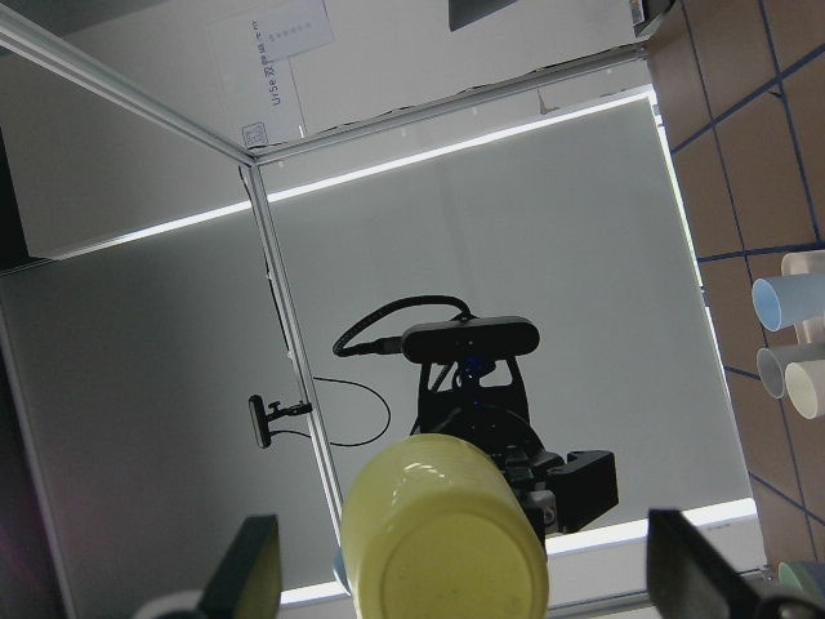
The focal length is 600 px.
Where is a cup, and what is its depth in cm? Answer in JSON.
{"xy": [789, 299], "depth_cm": 81.1}
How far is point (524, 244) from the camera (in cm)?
253.1
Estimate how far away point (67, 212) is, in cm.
276.5
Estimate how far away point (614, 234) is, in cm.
248.2
